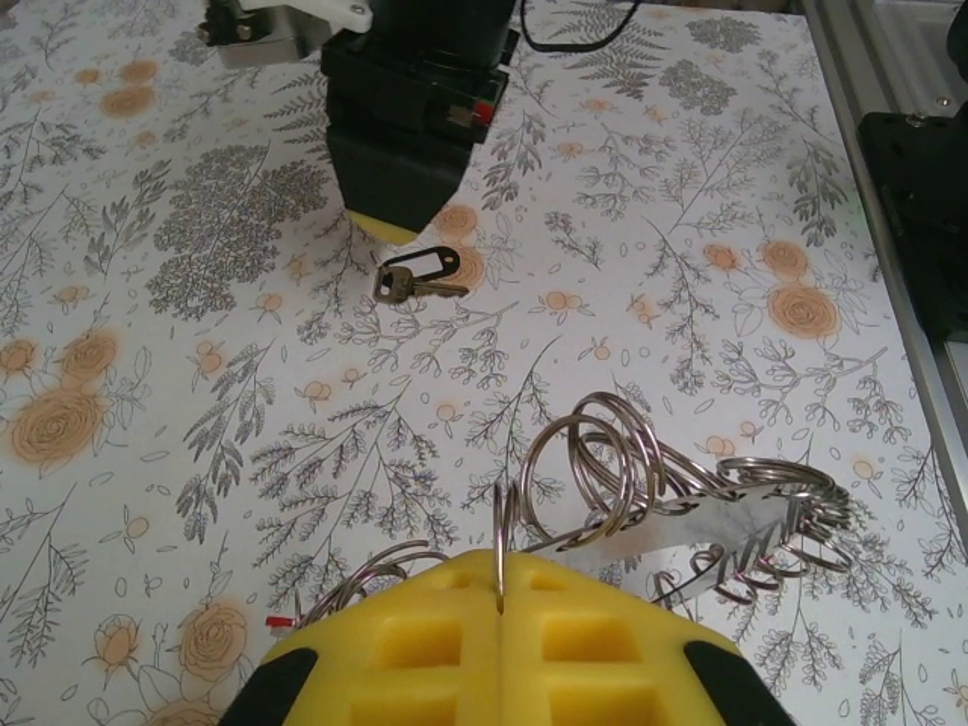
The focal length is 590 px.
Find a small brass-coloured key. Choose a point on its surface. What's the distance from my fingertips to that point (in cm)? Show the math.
Where the fingertips would meet: pixel (500, 579), depth ≈ 9.4 cm
Small brass-coloured key: pixel (398, 283), depth ≈ 34.1 cm
Forward = object depth − fingertip depth = 34.1 − 9.4 = 24.7 cm
Right of the fingertips ≈ -5.4 cm
Down from the fingertips ≈ -8.1 cm
Total distance = √(forward² + right² + down²) = √(24.7² + (-5.4)² + (-8.1)²) = 26.5 cm
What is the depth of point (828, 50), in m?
0.487
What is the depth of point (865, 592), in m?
0.248
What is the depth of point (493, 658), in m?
0.062
